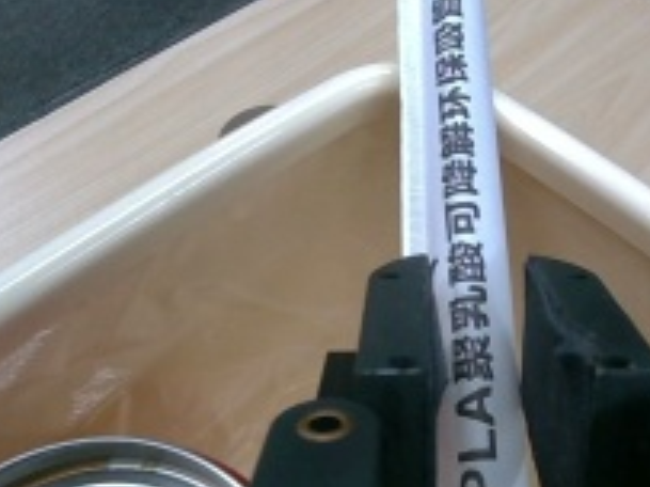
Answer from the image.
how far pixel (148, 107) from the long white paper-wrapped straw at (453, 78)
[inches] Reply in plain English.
It's about 9.8 inches.
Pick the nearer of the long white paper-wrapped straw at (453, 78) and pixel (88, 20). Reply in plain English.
The long white paper-wrapped straw at (453, 78) is in front.
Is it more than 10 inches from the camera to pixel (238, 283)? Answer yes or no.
no
